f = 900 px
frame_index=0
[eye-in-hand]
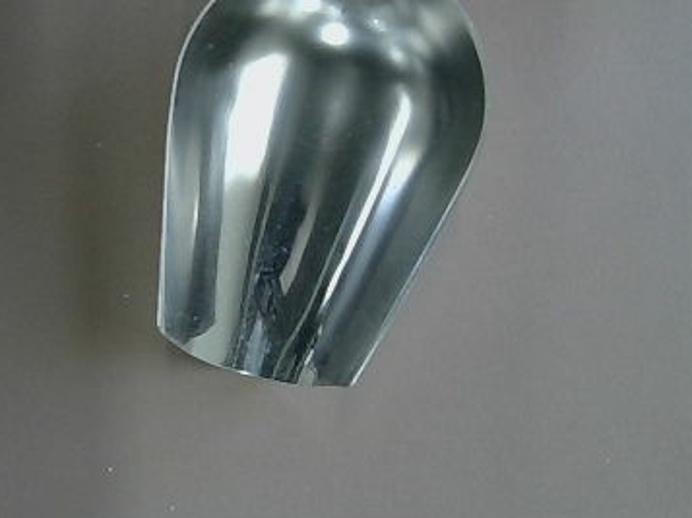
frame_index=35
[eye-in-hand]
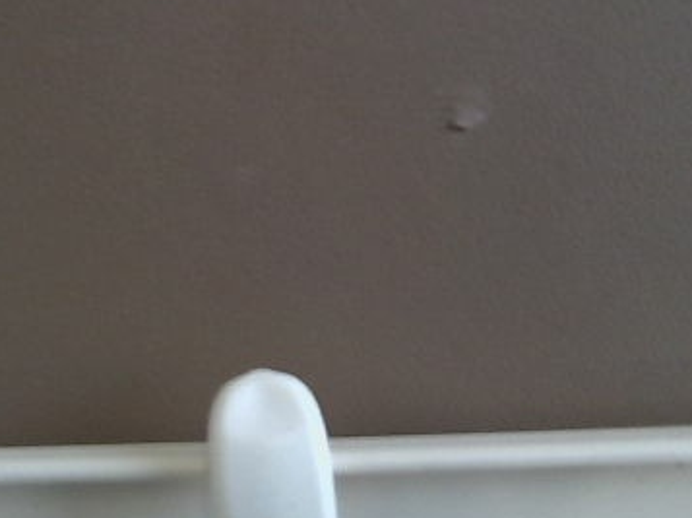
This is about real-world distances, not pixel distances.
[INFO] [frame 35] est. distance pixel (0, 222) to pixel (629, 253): 10 cm
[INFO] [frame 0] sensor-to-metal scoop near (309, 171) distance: 30 cm
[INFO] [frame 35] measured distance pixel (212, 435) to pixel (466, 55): 7 cm
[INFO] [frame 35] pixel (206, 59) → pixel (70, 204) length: 3 cm
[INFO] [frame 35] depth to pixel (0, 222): 14 cm
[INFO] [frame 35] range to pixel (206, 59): 13 cm
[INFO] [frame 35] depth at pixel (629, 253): 15 cm
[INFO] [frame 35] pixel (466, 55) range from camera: 14 cm
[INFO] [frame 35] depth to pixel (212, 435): 13 cm
